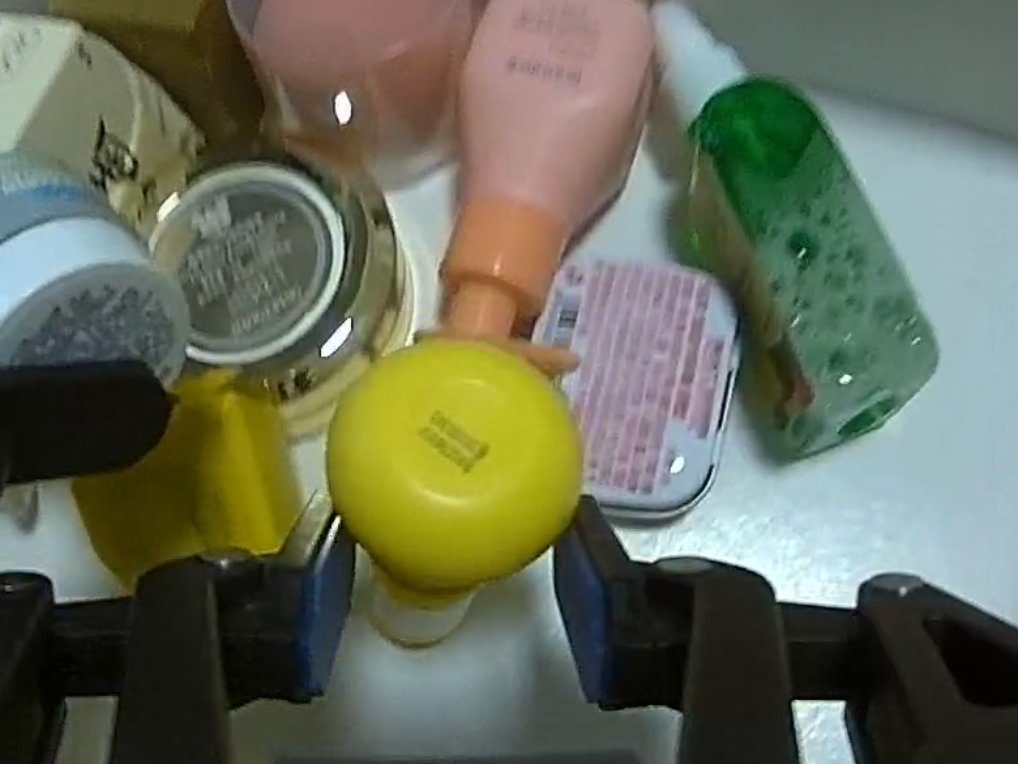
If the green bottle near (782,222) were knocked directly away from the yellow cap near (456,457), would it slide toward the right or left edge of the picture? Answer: right
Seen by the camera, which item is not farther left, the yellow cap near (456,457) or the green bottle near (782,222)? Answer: the green bottle
